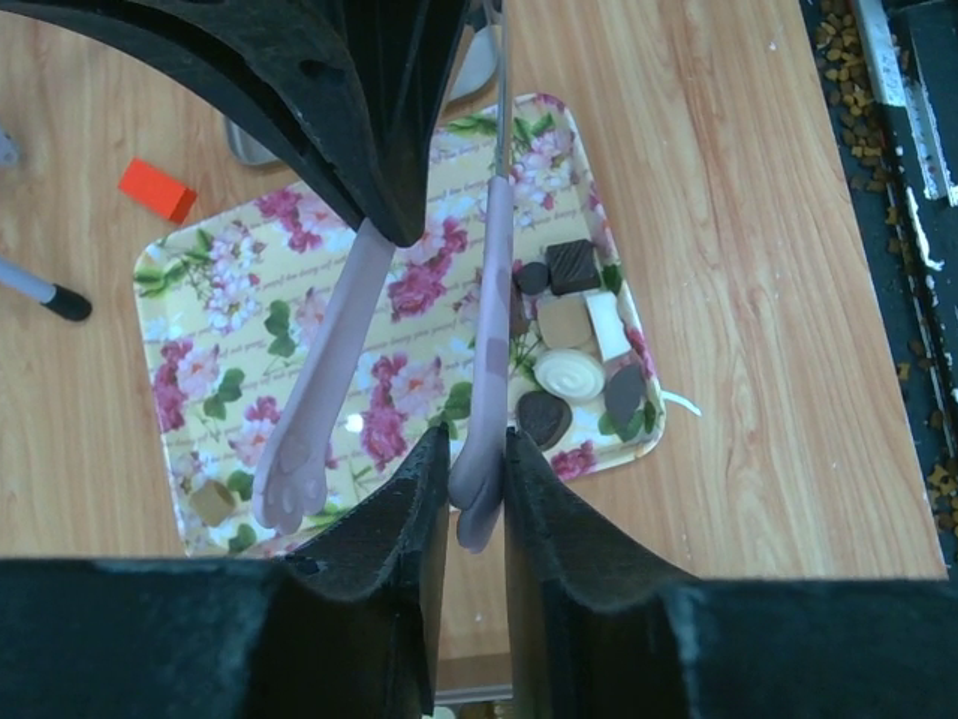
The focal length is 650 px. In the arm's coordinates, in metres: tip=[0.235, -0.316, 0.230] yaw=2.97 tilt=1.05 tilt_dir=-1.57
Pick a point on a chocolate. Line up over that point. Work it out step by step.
Chocolate: pixel (544, 415)
Going straight down, the gripper lands at: (586, 447)
Offset right in the image ~ -0.021 m
Offset up in the image ~ 0.018 m
Image right, in the arm's axes = (cos(yaw), sin(yaw)) = (cos(2.97), sin(2.97)) = (-0.985, 0.171)
Image up, in the arm's axes = (-sin(yaw), cos(yaw)) = (-0.171, -0.985)
Move = offset right * image right + offset up * image up = -0.021 * (-0.985, 0.171) + 0.018 * (-0.171, -0.985) = (0.018, -0.021) m
Goal = tip + move = (0.235, -0.316) + (0.018, -0.021) = (0.253, -0.337) m
Length of the move = sqrt(0.018**2 + (-0.021)**2) = 0.028 m
Lined up to begin with (within 0.02 m)? 0.028 >= 0.02, so no
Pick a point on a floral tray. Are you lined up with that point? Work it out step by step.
Floral tray: pixel (235, 277)
Going straight down, the gripper lands at: (586, 447)
Offset right in the image ~ -0.222 m
Offset up in the image ~ 0.106 m
Image right, in the arm's axes = (cos(yaw), sin(yaw)) = (cos(2.97), sin(2.97)) = (-0.985, 0.171)
Image up, in the arm's axes = (-sin(yaw), cos(yaw)) = (-0.171, -0.985)
Move = offset right * image right + offset up * image up = -0.222 * (-0.985, 0.171) + 0.106 * (-0.171, -0.985) = (0.201, -0.142) m
Goal = tip + move = (0.235, -0.316) + (0.201, -0.142) = (0.436, -0.458) m
Length of the move = sqrt(0.201**2 + (-0.142)**2) = 0.246 m
Lined up (within 0.02 m)? 0.246 >= 0.02, so no
